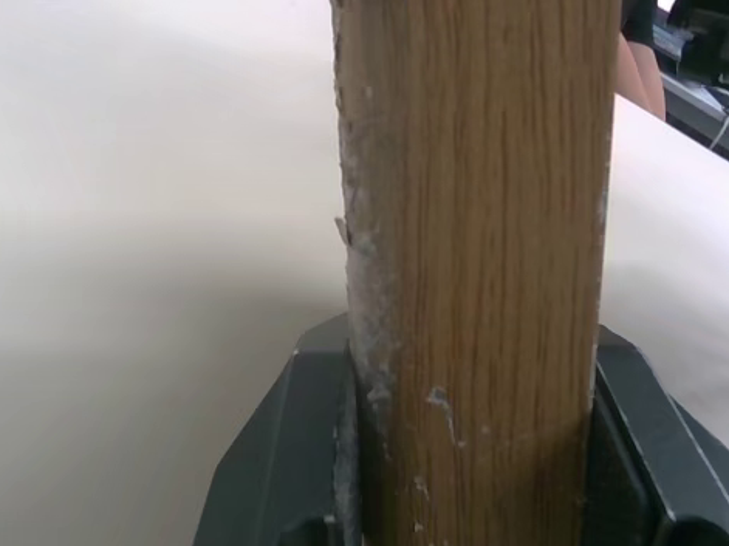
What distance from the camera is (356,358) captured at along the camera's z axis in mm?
70

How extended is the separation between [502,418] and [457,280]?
1.6cm

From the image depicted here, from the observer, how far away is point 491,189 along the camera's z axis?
6.2 cm

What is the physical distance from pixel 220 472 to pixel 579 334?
0.130 feet

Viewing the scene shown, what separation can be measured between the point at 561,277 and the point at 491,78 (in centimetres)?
2.2

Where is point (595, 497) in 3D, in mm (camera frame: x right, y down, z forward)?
(25, 25, 65)

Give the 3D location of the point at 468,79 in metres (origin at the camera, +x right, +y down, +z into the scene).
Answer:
(0.010, -0.019, 0.060)

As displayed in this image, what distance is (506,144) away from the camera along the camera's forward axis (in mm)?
61

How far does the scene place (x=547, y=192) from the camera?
0.062 metres

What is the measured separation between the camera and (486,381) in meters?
0.064

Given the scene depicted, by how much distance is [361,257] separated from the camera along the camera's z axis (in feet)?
0.218

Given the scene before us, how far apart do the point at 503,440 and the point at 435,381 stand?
1.0cm

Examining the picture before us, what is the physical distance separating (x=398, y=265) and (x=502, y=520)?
3.1 cm

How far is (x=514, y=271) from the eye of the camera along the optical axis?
6.3 centimetres

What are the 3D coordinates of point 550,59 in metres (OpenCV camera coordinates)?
(0.018, -0.021, 0.060)

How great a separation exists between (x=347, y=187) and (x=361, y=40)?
0.050 feet

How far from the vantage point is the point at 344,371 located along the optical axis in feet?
0.230

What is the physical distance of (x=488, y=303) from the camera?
6.3cm
